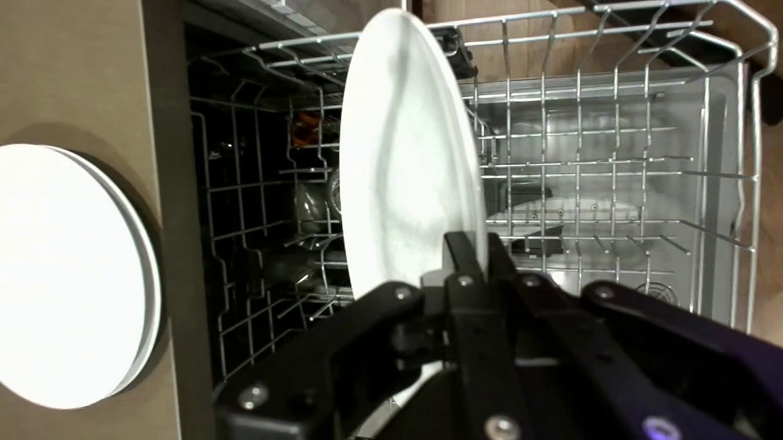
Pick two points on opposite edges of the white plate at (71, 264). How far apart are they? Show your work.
Real size ~ 19.3 cm
Edges: (73, 161), (73, 407)
Apparent size = 407 - 161 = 246 px
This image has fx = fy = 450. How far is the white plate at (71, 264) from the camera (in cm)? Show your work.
Depth = focal length * real size / apparent size = 450 * 19.3 / 246 = 35.3 cm
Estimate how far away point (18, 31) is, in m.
0.36
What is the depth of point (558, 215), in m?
0.59
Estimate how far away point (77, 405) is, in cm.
34.9
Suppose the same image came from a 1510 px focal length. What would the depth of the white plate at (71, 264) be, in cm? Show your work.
Depth = focal length * real size / apparent size = 1510 * 19.3 / 246 = 118.5 cm
